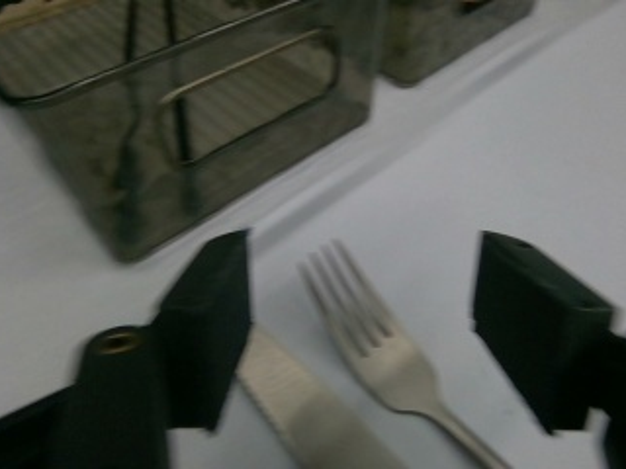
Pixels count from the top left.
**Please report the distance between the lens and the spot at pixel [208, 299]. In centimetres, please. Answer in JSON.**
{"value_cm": 7.1}

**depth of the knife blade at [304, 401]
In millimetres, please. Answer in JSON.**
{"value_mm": 143}

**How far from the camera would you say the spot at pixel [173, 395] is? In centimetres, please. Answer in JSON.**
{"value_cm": 7.1}

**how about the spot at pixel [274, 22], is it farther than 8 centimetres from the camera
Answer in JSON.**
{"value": true}

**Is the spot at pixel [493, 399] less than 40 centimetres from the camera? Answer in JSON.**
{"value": true}

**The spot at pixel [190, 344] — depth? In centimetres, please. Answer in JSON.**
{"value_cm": 6.9}

